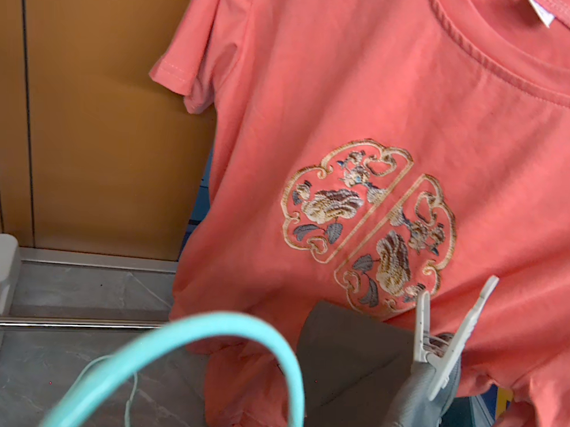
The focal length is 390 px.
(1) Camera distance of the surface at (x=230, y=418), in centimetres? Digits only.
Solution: 45.9
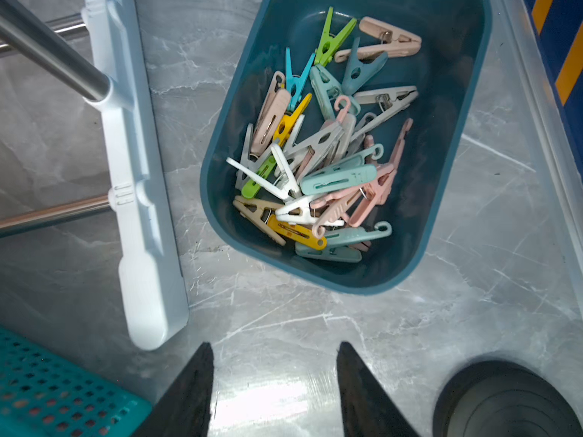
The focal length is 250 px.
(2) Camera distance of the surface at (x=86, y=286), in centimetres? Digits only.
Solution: 23.7
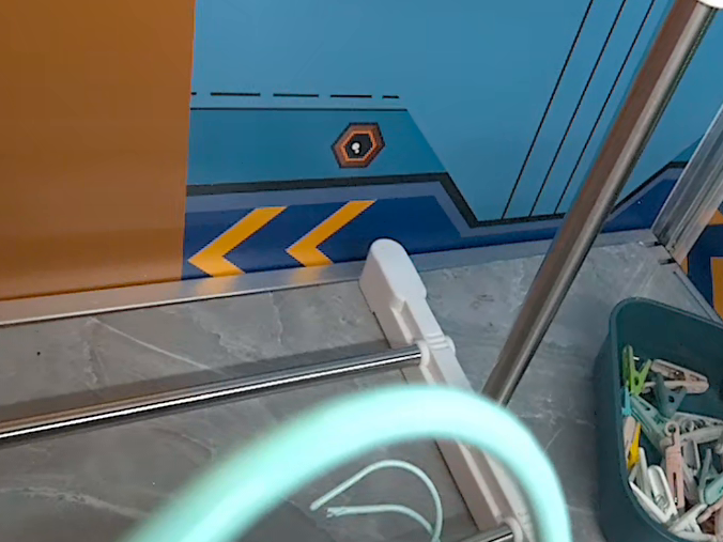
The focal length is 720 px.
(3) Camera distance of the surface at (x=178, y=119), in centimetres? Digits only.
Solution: 55.4
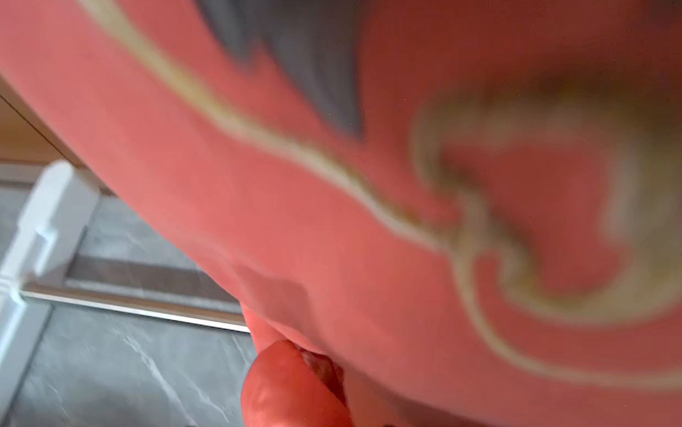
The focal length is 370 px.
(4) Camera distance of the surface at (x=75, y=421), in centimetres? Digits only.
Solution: 26.3
